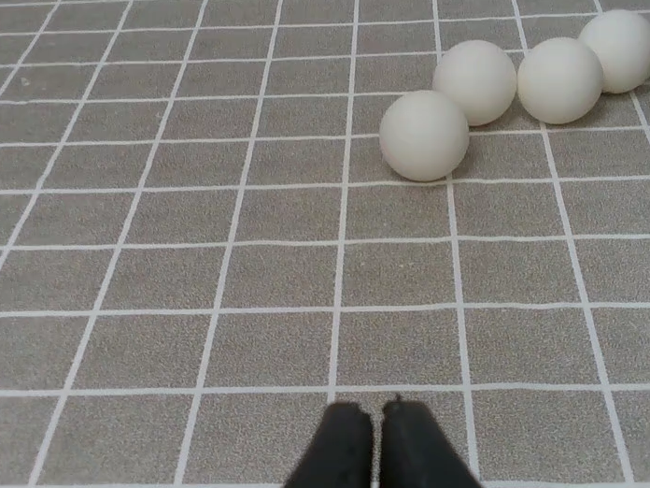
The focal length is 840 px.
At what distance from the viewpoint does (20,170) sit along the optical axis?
1.334 ft

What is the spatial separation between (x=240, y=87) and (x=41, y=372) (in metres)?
0.20

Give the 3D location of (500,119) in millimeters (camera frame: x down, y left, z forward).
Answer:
(-62, -87, 414)

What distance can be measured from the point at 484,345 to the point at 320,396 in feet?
0.21

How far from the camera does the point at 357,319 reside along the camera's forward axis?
0.32 m

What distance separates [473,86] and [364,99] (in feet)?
0.22

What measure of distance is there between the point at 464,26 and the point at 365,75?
0.07 metres

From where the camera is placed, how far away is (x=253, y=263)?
13.73 inches

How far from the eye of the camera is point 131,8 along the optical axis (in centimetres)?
52.5

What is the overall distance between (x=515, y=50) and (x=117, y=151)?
0.720 feet

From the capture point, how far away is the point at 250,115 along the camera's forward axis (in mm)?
431

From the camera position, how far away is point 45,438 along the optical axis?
290mm

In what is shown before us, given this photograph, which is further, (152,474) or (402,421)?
(152,474)

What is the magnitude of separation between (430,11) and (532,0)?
0.202ft

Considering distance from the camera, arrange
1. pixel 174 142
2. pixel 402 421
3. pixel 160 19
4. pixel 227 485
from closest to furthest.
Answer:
pixel 402 421
pixel 227 485
pixel 174 142
pixel 160 19

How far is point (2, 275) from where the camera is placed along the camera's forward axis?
0.35 metres

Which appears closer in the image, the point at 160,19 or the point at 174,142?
the point at 174,142

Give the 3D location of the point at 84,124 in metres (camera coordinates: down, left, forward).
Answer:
(-0.060, 0.121, 0.434)

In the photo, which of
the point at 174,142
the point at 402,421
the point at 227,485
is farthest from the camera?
the point at 174,142

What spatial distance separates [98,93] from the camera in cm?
45.5

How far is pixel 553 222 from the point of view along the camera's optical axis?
35.5 cm

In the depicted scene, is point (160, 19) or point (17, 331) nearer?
point (17, 331)

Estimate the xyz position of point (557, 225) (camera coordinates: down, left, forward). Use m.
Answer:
(-0.008, -0.098, 0.354)
